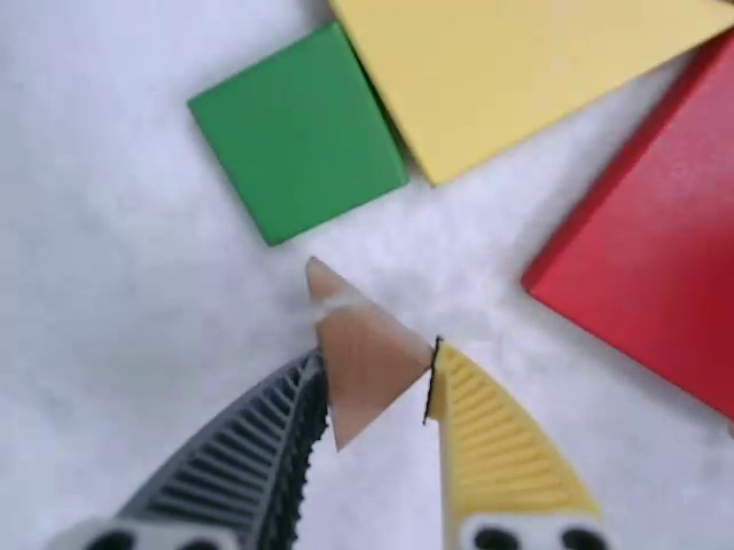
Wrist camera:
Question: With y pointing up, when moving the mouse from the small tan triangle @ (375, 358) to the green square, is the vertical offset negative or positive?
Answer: Positive.

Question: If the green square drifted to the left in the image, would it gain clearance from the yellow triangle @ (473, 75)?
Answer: Yes.

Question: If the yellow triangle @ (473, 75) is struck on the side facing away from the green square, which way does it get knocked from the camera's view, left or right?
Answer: Left.

